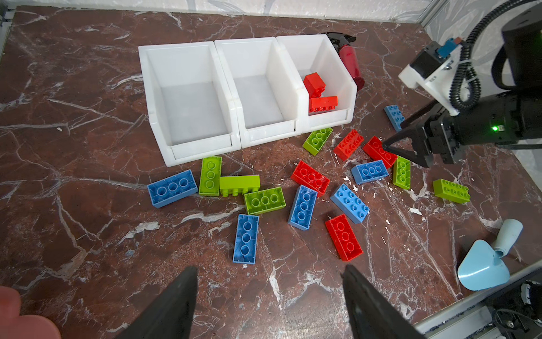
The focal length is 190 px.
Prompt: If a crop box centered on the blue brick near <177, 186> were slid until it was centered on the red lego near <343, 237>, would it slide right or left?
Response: right

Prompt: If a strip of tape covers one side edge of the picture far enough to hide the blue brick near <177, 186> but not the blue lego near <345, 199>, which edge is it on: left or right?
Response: left

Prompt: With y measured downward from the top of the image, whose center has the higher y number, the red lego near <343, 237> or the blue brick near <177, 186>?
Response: the red lego

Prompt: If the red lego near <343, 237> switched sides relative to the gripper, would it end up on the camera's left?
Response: yes

